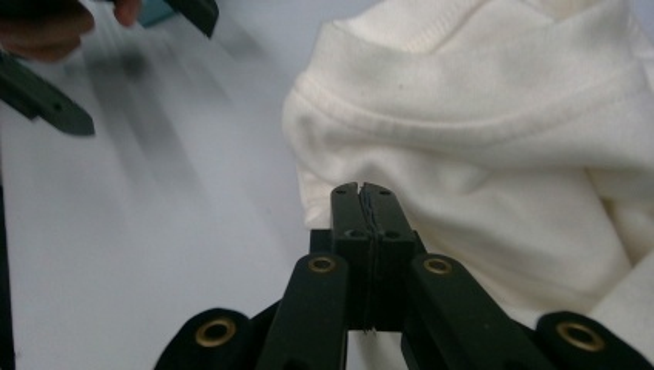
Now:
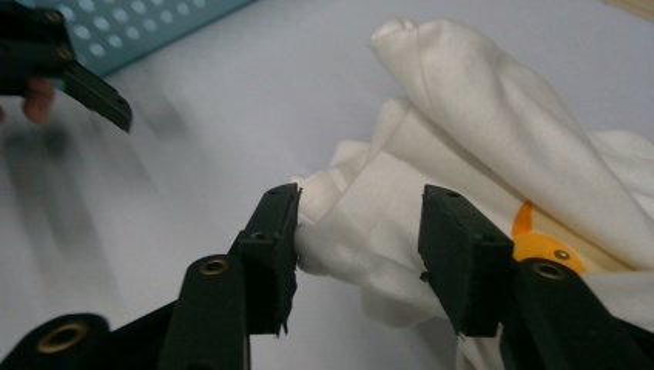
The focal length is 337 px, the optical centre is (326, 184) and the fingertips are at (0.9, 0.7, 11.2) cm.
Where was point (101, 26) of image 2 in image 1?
out of view
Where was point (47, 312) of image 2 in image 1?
[134, 210]
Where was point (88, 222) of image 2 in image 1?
[170, 129]
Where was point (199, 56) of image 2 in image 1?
out of view
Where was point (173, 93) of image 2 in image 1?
[247, 21]
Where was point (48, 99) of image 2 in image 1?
[137, 3]
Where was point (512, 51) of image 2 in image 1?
out of view
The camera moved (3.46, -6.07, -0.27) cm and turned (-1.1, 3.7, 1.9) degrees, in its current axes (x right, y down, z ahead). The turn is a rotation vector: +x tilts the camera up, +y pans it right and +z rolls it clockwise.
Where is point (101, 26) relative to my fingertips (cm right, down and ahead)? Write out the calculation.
In image 1: out of view, so can't triangulate
Depth by eye ≈ 24.7 cm
Right of the camera ≈ -16.7 cm
Down from the camera ≈ -11.7 cm
From the fingertips = (right, down, depth) − fingertips = (-16.7, -11.7, 24.7) − (0.9, 0.7, 11.2) = (-17.6, -12.4, 13.5) cm
Between the fingers? no
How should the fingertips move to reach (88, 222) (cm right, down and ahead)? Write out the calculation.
In image 1: (170, 129)
Lens distortion: small
Corrected for the turn = (170, 129) rotated by (1.1, -3.7, -1.9) degrees = (140, 126)
Disparity in y = 126 − 222 = -96 px
Pixels from centre = 126 − 184 = -58 px
Depth = (focal length × move down − pixels from centre × move ahead) / disparity = (337 × (-6.07) − (-58) × (-0.27)) / (-96) = (-2045.59 − 15.66) / (-96) = -2061.25 / (-96) = 21.5 cm
Right of the camera ≈ -15.3 cm
Down from the camera ≈ 2.5 cm
From the fingertips = (right, down, depth) − fingertips = (-15.3, 2.5, 21.5) − (0.9, 0.7, 11.2) = (-16.2, 1.8, 10.3) cm
Between the fingers? no
